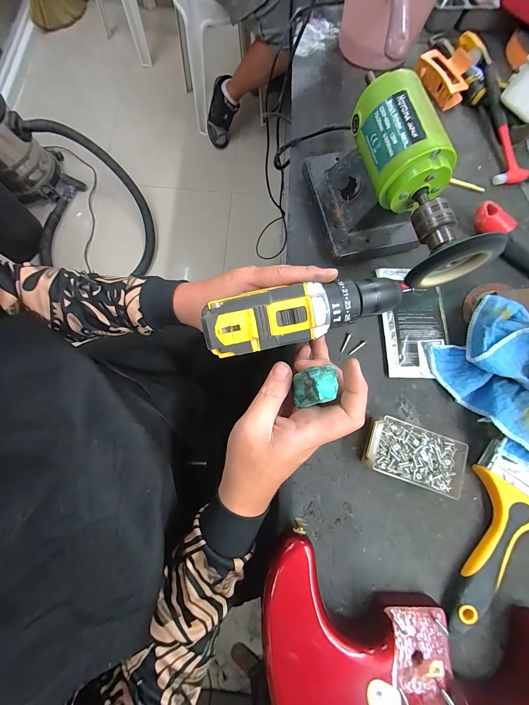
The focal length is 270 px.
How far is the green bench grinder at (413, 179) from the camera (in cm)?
29.9
